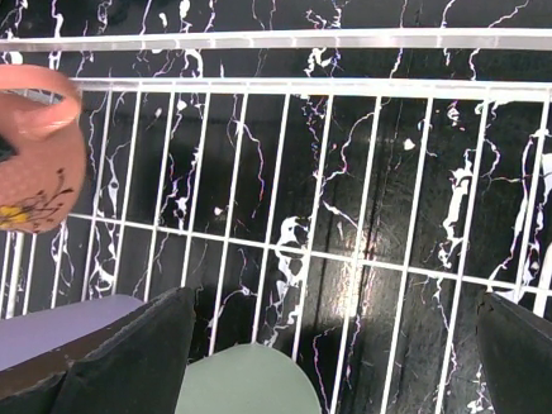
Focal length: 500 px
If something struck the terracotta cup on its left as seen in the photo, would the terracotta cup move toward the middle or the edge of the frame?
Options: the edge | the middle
the middle
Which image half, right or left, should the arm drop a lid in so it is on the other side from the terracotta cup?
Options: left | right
right
